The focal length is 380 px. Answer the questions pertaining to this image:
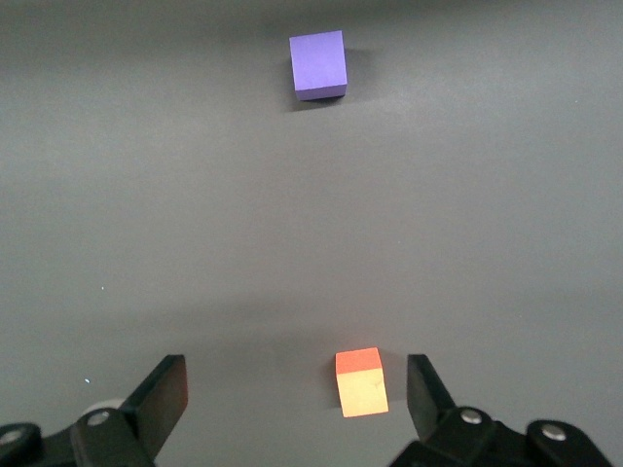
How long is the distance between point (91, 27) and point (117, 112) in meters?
0.11

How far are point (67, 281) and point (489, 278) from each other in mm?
606

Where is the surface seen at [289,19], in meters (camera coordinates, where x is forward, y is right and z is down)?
(0.481, -0.031, -0.277)

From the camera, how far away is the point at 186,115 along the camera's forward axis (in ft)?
1.66

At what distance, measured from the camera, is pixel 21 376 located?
1.897 ft

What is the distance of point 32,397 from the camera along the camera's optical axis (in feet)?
1.91

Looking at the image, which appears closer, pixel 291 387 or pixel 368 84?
pixel 368 84

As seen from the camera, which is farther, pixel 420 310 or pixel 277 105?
pixel 420 310

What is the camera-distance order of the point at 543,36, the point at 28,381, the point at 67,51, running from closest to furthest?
the point at 543,36, the point at 67,51, the point at 28,381

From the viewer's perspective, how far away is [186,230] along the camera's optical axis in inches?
20.83

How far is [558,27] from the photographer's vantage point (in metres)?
0.47

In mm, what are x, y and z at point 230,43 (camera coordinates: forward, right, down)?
(489, -109, -251)

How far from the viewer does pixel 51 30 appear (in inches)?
19.58

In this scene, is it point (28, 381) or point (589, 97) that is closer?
point (589, 97)

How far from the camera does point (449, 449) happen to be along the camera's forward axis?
92 millimetres

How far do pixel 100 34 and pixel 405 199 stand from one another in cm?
46.2

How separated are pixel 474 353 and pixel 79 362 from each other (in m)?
0.59

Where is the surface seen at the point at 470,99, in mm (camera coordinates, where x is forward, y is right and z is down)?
(485, 203, -175)

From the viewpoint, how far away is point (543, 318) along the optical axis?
20.61 inches

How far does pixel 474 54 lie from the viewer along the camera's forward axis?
0.48 metres

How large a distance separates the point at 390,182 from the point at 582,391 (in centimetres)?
41.1

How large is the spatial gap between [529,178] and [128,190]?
21.52 inches

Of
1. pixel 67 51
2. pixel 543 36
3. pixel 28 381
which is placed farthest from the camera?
pixel 28 381
